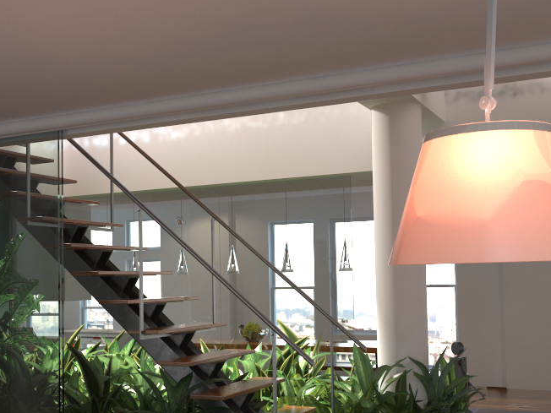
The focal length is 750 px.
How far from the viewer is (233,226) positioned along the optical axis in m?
6.39

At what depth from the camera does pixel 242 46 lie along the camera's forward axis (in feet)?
9.58

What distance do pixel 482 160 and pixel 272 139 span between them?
4.93 metres

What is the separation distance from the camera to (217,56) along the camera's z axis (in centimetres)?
303

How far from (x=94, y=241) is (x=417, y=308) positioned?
137 inches

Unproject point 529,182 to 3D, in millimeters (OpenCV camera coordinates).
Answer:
(411, -39, 1224)

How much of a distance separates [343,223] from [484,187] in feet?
15.6

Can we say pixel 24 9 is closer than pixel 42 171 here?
Yes

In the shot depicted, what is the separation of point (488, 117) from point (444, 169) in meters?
0.17

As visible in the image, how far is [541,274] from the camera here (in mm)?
9528

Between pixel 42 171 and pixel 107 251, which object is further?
pixel 107 251

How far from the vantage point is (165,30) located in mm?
2716

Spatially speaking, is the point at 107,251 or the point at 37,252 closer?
the point at 37,252

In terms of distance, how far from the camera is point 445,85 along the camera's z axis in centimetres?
328

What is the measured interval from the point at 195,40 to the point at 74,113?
1339 millimetres

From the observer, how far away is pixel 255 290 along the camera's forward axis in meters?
6.25

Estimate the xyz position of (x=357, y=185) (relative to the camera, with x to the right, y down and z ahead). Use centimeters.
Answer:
(72, -18, 662)

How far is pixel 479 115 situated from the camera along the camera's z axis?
5.44m

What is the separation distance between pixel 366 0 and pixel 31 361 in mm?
2725

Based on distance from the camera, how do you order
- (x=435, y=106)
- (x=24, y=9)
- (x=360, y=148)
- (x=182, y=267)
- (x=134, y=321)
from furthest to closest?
(x=182, y=267) > (x=360, y=148) > (x=435, y=106) > (x=134, y=321) > (x=24, y=9)

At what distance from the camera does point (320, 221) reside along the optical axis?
6050mm

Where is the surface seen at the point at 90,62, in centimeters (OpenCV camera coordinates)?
(-76, -59, 308)

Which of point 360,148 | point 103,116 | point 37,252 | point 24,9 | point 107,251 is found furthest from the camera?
point 360,148
